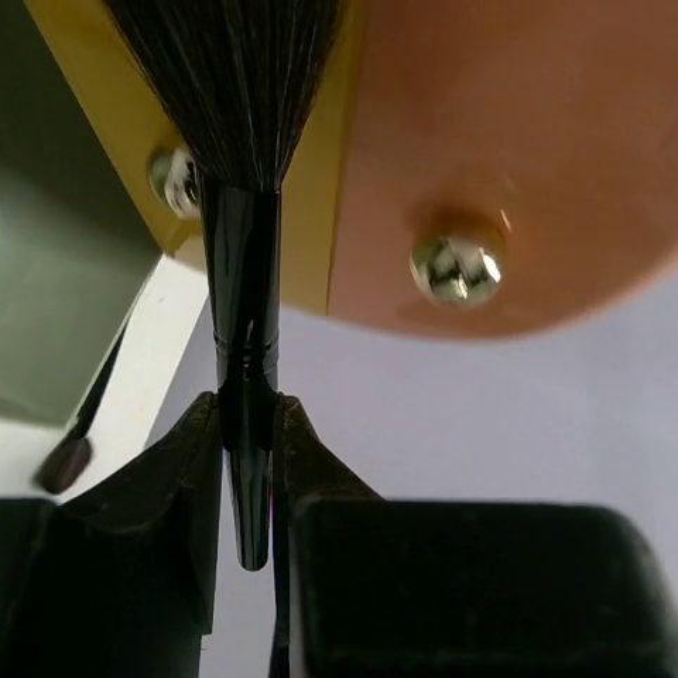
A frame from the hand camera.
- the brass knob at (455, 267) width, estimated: 21 millimetres
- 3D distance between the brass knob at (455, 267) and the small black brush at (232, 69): 78 millimetres
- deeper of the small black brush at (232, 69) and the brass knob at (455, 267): the brass knob
